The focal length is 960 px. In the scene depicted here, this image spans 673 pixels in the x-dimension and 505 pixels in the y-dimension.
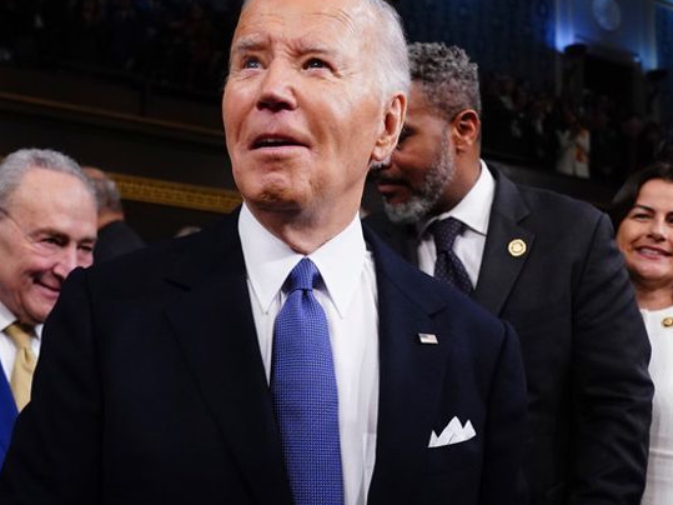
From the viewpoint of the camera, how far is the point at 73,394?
1205mm

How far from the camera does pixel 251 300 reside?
1339 mm

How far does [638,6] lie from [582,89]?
74.8 inches

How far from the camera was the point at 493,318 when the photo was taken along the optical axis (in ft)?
4.88

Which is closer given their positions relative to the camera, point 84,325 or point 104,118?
point 84,325

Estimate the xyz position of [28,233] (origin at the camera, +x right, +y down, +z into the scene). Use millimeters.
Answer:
(-711, -45, 2184)

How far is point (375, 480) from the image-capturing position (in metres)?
1.23

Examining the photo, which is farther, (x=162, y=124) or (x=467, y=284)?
(x=162, y=124)

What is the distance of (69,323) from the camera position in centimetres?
126

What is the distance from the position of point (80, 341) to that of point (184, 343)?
13 centimetres

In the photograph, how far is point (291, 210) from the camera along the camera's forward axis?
1.34 metres

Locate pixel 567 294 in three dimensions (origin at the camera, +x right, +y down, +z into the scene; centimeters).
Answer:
(46, 8, 193)

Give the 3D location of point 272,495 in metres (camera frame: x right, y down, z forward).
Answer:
(-0.08, 0.30, 1.17)

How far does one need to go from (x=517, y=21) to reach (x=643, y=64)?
7.40 ft

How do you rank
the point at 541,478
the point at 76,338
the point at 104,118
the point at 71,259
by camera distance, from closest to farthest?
the point at 76,338 → the point at 541,478 → the point at 71,259 → the point at 104,118

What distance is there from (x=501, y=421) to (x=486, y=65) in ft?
39.2

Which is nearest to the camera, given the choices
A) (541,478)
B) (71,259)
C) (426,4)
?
(541,478)

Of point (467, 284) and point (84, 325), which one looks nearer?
point (84, 325)

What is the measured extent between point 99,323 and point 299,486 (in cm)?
34

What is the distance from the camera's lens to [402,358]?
4.35 feet

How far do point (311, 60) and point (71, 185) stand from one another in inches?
43.3

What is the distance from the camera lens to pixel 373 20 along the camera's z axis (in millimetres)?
1429

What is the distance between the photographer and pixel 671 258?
2.30m
